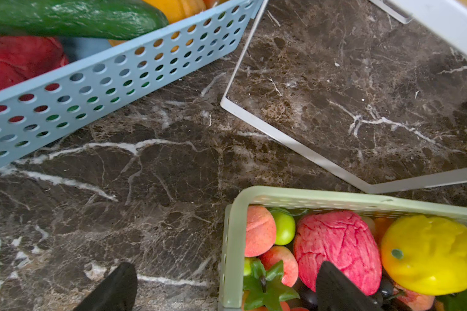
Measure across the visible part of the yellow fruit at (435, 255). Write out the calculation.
True span ≈ 6.1 cm
Edge pixels: (431, 295), (440, 217)
Apparent span = √((440 - 431)² + (295 - 217)²) = 79 px
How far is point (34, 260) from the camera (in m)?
0.17
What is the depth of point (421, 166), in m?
0.28
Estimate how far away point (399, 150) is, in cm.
27.9
